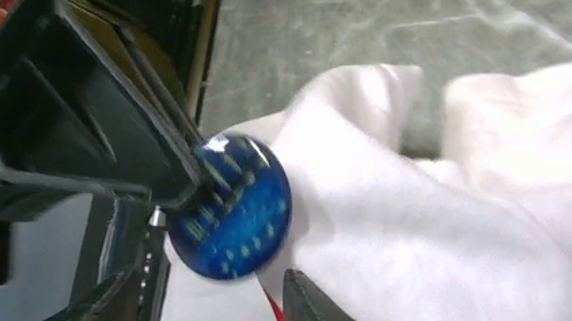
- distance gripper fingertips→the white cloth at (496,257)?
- 4.9 inches.
